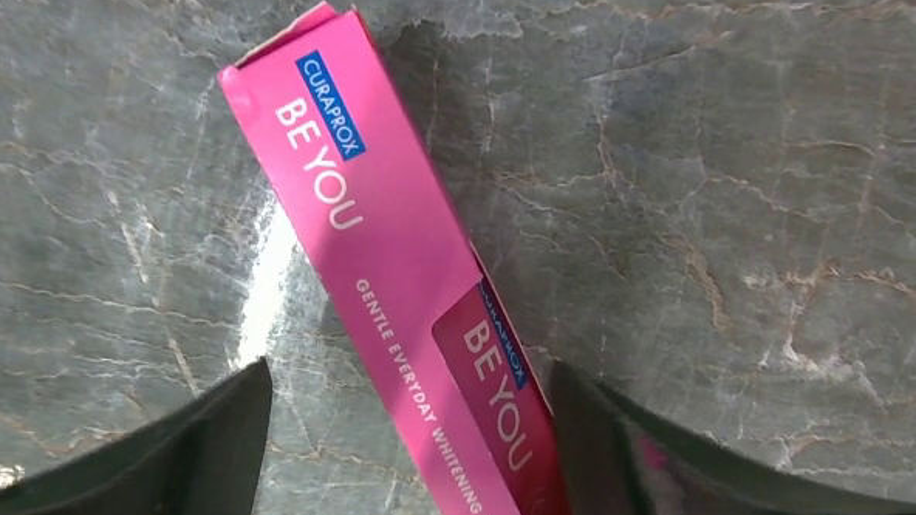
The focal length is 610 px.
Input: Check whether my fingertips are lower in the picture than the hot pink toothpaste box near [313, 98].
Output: Yes
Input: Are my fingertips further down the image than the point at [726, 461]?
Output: No
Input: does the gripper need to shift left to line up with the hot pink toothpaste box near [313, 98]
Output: Yes
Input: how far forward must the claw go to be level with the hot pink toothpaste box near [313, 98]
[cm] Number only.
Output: 2.9
